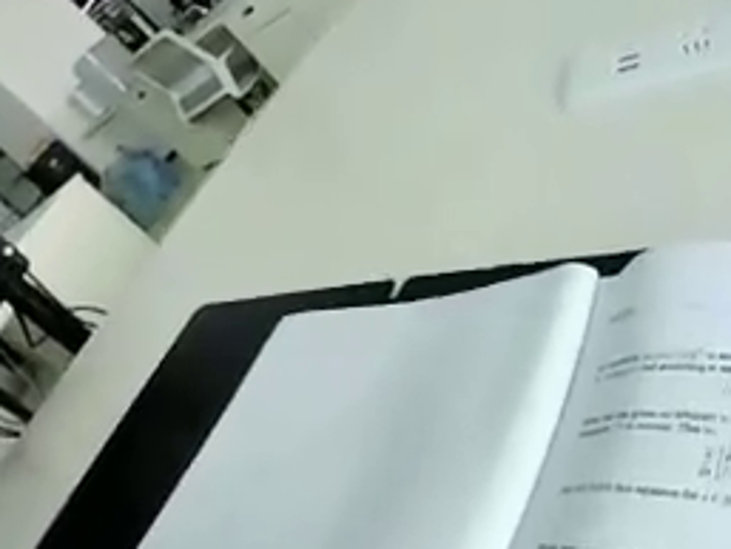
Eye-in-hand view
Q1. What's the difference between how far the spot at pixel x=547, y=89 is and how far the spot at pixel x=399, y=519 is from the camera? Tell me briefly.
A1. About 14.9 centimeters.

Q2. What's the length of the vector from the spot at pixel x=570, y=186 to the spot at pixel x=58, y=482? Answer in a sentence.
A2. It's about 36.5 centimeters.

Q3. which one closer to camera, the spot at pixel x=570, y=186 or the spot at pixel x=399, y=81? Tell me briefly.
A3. The spot at pixel x=570, y=186, by the look of it.

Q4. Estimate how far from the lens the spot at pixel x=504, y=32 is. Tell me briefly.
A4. 42.2 centimeters, roughly.

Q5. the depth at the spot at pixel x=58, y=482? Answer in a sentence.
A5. Its depth is about 35.5 centimeters.

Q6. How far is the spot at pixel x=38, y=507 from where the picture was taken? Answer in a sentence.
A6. The depth is 34.4 centimeters.

